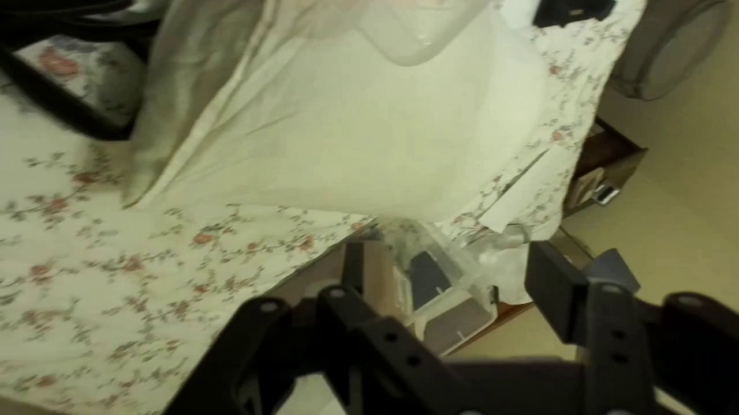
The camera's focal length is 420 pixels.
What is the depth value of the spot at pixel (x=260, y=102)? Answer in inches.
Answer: 17.4 in
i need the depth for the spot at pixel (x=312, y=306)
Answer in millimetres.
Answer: 122 mm
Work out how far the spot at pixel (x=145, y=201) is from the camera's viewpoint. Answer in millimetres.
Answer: 503 mm
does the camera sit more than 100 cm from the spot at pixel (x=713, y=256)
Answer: yes
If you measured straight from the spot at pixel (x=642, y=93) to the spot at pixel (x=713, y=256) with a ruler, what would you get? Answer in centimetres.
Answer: 92.5 cm
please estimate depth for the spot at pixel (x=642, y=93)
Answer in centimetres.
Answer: 181.3 cm
